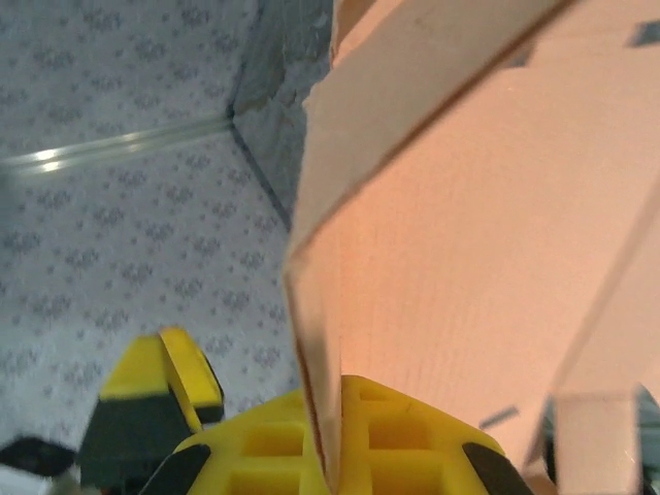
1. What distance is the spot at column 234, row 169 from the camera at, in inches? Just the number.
33.4
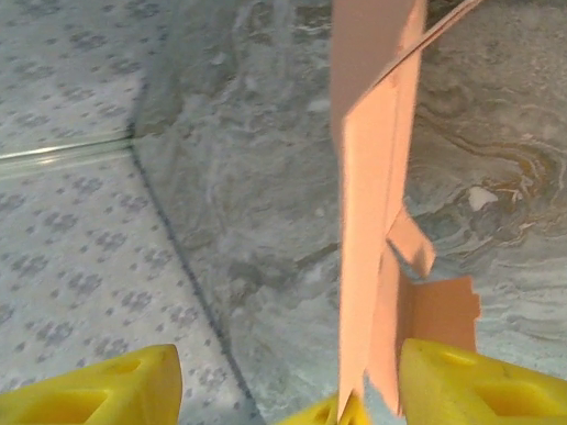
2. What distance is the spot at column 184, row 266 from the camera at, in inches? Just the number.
31.3
